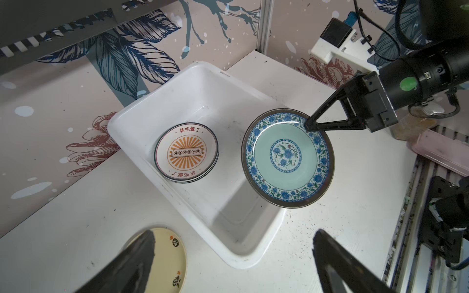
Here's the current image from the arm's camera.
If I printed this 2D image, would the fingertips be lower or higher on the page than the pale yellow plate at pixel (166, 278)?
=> Higher.
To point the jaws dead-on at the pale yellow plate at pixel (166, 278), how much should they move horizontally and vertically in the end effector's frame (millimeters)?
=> 139 millimeters left and 311 millimeters down.
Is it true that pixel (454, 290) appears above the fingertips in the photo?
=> No.
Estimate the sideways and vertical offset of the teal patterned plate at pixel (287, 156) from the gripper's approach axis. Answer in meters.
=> 0.094 meters right and 0.056 meters down.
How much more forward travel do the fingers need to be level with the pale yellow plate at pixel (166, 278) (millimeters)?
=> 134 millimeters.
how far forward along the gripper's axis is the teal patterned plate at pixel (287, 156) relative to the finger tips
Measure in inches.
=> 7.0 inches.
